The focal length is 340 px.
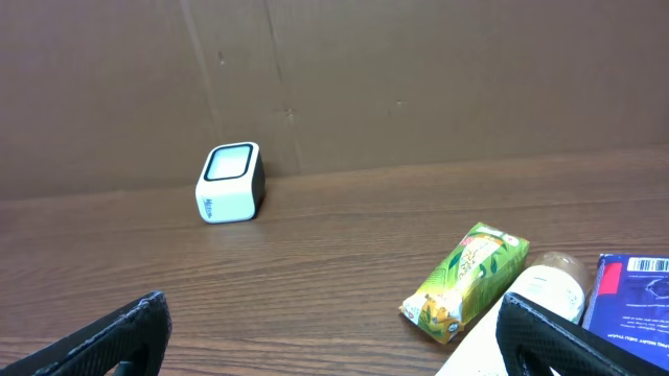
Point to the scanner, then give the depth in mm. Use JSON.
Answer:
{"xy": [229, 183], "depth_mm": 507}

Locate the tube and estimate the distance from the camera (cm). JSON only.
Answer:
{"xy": [549, 292], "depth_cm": 25.8}

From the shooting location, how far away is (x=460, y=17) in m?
0.497

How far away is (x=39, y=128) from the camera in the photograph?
709 mm

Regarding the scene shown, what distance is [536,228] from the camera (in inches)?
15.60

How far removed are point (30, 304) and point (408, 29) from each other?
2.066 ft

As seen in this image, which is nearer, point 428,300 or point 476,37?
point 428,300

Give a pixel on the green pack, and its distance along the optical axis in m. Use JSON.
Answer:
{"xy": [467, 279], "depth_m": 0.283}

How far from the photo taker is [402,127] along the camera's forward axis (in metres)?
0.582

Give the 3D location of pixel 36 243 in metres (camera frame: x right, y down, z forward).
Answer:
(-0.495, 0.097, 0.563)

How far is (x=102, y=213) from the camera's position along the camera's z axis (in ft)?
2.073

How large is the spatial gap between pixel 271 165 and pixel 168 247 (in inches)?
9.53

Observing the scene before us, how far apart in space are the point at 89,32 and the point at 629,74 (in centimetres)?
88.4

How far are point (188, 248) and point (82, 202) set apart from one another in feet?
1.293

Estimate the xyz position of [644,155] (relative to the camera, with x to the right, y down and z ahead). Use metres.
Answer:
(0.473, -0.047, 0.507)

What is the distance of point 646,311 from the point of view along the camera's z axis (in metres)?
0.209

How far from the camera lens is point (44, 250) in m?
0.536

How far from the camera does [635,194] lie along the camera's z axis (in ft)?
1.385

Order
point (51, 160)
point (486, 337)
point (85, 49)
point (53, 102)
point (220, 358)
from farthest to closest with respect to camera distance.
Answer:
1. point (51, 160)
2. point (53, 102)
3. point (85, 49)
4. point (220, 358)
5. point (486, 337)

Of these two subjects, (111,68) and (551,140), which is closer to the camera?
(551,140)
